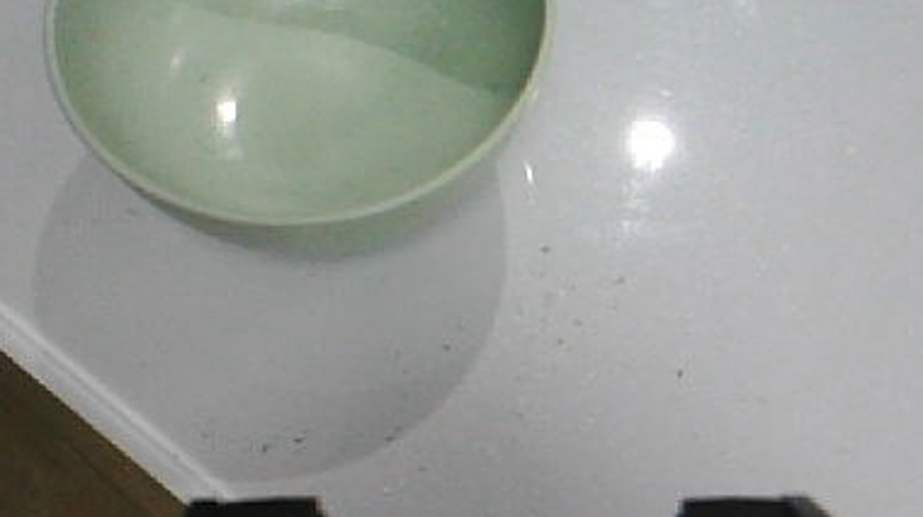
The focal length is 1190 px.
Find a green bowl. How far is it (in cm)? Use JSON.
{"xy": [299, 15], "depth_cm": 36.5}
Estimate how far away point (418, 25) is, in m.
0.361
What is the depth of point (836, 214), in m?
0.360
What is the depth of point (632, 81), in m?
0.380
